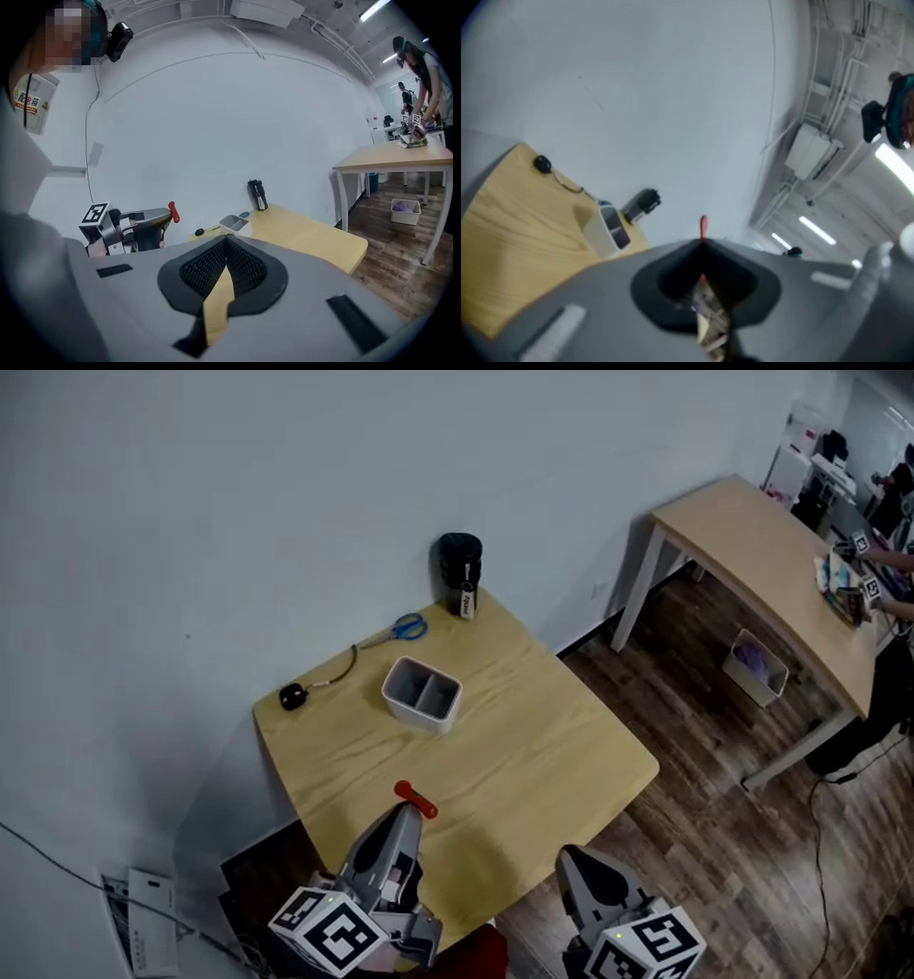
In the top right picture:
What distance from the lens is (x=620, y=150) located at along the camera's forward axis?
42.6 cm

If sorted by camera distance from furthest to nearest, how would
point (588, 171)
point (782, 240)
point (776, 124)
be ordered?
point (782, 240), point (776, 124), point (588, 171)

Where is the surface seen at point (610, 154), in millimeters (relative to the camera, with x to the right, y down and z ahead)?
(-275, -93, 406)

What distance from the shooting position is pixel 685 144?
1.946 feet

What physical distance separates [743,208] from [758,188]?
1.848 feet

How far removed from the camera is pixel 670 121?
474 millimetres

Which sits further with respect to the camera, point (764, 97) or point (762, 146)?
point (762, 146)

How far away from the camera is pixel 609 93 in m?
0.297

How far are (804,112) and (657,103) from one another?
211.1cm

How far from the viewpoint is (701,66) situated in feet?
1.291

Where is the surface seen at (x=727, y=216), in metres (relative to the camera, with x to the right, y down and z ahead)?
(0.650, 0.596, 1.935)

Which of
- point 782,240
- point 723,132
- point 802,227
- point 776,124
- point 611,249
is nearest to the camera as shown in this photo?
point 611,249

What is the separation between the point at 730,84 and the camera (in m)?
0.523

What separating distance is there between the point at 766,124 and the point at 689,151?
0.950 m

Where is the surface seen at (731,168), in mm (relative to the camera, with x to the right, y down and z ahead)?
(391, -107, 1056)

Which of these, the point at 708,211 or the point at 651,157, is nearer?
the point at 651,157

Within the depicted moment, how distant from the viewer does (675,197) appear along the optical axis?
784 millimetres

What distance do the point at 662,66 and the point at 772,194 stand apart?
3.991 metres

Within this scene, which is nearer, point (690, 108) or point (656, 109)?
point (656, 109)

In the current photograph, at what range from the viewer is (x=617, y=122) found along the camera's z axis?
0.363 meters

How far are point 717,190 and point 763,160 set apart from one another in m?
0.997

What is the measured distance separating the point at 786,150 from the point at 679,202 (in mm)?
2460

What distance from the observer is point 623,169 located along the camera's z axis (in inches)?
18.48
